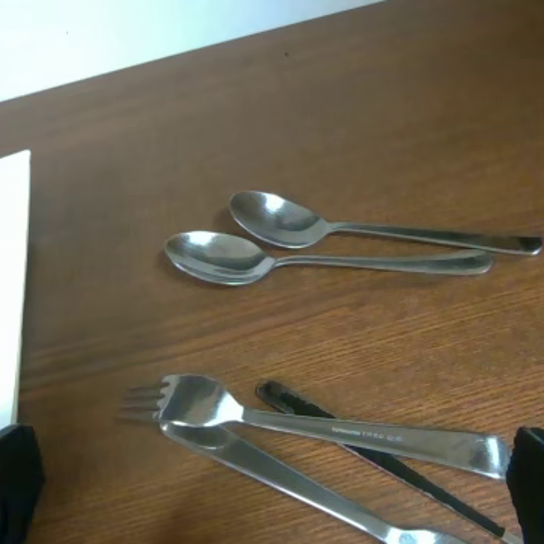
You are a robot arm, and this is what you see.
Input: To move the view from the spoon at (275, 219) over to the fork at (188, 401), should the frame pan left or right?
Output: Left
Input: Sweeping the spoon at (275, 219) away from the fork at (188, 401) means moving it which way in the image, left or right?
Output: Right
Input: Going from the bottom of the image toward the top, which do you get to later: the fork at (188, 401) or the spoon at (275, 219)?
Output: The spoon
